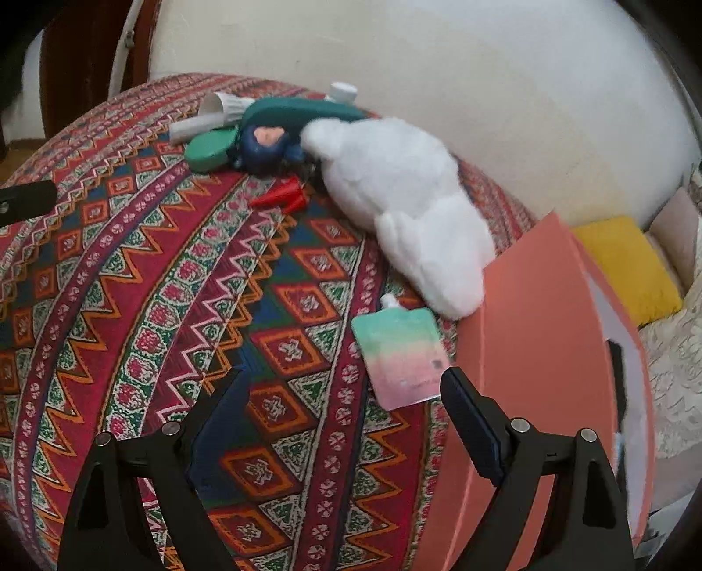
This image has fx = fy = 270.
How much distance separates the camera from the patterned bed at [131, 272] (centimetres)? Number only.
15.6
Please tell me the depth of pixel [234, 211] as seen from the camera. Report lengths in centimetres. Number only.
22.0
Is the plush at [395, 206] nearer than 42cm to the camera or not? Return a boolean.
True
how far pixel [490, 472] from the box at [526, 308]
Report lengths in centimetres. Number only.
12.4
